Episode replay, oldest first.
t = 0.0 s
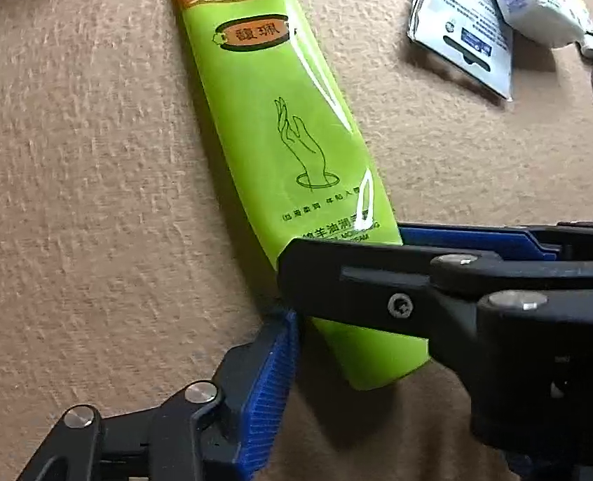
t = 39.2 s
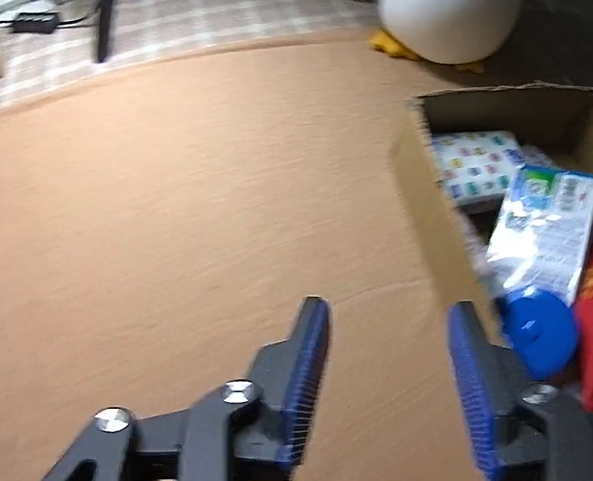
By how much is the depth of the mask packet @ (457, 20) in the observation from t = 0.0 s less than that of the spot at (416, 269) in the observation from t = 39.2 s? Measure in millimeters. 90 mm
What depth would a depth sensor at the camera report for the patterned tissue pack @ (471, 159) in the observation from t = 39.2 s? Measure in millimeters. 254 mm
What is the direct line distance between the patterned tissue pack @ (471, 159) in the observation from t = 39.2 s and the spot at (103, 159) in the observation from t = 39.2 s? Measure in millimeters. 256 mm
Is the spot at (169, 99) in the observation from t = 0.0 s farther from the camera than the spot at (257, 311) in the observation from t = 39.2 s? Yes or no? no
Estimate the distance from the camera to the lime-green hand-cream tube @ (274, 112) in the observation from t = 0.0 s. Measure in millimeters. 130 mm
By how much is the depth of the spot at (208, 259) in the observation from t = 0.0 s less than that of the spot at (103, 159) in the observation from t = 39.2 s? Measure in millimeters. 159 mm
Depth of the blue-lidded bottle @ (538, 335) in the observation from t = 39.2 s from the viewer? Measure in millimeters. 198 mm
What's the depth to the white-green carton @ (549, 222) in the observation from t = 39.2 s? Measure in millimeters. 225 mm
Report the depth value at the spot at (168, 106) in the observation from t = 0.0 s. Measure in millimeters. 135 mm
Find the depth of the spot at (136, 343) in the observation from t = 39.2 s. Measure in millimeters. 238 mm
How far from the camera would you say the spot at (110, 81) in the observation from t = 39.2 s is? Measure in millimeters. 324 mm
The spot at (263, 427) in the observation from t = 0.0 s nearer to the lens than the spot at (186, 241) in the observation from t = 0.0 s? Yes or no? yes
